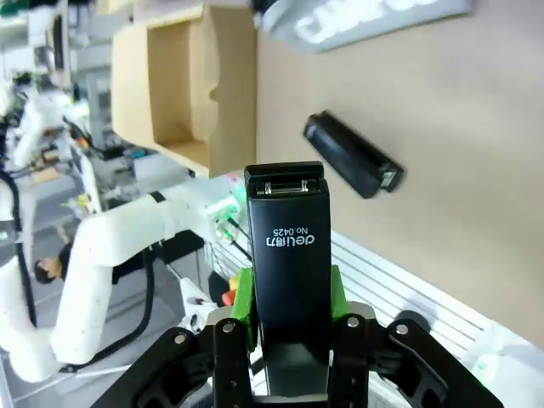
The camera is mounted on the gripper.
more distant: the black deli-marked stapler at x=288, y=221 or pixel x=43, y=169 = pixel x=43, y=169
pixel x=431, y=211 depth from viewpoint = 0.30 metres
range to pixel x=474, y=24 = 0.20 metres
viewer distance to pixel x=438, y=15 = 0.21 metres
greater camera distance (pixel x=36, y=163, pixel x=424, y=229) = pixel x=36, y=163
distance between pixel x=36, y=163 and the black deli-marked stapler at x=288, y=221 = 2.91 metres
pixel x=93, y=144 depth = 1.76 metres
